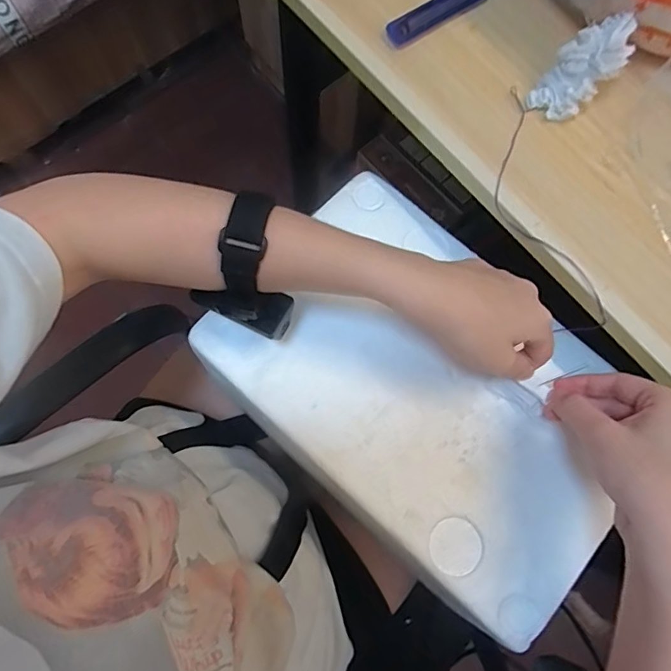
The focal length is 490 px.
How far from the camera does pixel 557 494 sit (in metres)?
0.370

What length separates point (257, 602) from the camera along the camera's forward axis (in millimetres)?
346

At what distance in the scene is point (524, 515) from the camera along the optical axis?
1.202ft

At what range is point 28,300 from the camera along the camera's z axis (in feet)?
0.815

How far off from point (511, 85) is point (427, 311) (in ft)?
0.697

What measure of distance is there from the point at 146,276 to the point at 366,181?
223mm

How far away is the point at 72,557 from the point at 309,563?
26.0 cm

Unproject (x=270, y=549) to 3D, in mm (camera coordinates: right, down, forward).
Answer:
(-55, 180, 412)

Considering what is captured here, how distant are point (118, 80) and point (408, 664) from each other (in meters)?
1.192

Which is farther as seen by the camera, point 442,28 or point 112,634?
point 442,28

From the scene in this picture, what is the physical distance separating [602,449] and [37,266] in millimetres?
337

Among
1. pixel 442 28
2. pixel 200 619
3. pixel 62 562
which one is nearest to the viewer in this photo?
pixel 62 562

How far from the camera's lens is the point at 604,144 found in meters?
0.373

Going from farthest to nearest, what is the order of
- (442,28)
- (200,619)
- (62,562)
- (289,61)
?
(289,61) → (442,28) → (200,619) → (62,562)

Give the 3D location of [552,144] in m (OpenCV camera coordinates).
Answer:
(0.164, -0.144, 0.374)

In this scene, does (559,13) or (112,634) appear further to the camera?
(559,13)

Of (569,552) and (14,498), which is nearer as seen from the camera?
(14,498)

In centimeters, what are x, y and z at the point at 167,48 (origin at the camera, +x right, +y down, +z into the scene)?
(-38.2, -65.3, 111.2)

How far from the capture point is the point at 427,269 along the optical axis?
30.5cm

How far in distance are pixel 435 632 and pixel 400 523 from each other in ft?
1.051

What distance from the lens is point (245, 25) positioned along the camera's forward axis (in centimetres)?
108.9

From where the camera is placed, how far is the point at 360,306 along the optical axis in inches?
15.93

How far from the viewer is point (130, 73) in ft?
3.533
